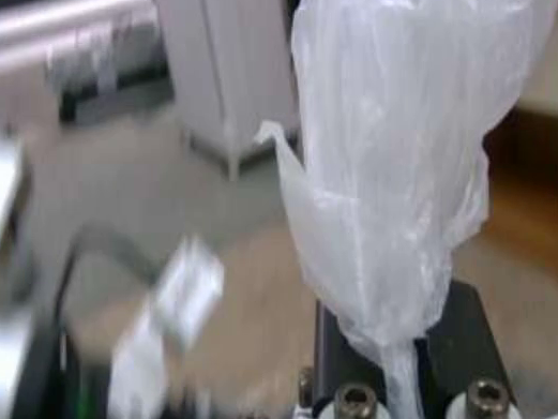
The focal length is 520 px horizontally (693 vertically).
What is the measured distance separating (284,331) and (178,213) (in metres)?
0.70

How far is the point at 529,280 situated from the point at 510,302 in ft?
0.25

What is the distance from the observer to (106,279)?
1.41m

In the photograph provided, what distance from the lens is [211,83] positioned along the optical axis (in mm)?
1897

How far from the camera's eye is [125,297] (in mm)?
1300

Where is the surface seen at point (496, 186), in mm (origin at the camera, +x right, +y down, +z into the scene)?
(529, -42, 1225)

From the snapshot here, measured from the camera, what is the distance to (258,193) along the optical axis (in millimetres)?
1674

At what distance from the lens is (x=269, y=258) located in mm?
1333

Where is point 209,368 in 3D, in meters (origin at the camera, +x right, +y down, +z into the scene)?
(-0.134, 0.236, 1.042)

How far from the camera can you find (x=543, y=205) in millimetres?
1112

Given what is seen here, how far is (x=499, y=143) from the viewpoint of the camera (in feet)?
4.54

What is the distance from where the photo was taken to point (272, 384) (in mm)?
958

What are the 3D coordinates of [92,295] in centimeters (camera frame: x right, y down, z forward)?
(-45.6, 16.3, 135.5)

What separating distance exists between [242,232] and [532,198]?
764mm

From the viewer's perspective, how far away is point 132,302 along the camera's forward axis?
4.175 ft
